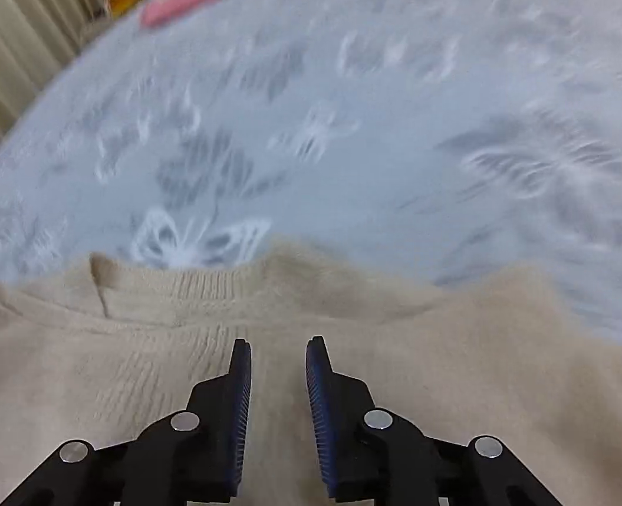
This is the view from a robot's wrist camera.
> Tell me the distance from the camera to the bed at x=420, y=131. Measure in centimetres. Round it.
Approximately 25 centimetres.
> I want to know how far pixel x=269, y=111 is from pixel x=19, y=246. Measure in centimetres. Round it.
That's roughly 30 centimetres.
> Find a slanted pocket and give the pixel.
I don't see the slanted pocket anywhere in the frame.
> Hey, which is nearer the camera, the beige knitted sweater at x=479, y=384 or pixel x=101, y=497?
I'd say pixel x=101, y=497.
> What's the z-distance of pixel x=529, y=458 from the camera? Measure in centimetres. Round it.
Roughly 11 centimetres from the viewpoint.
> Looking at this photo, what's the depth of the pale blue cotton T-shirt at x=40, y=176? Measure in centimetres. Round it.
I don't see any pale blue cotton T-shirt in this image.
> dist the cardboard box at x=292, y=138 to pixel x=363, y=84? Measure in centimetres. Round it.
I don't see any cardboard box in this image.
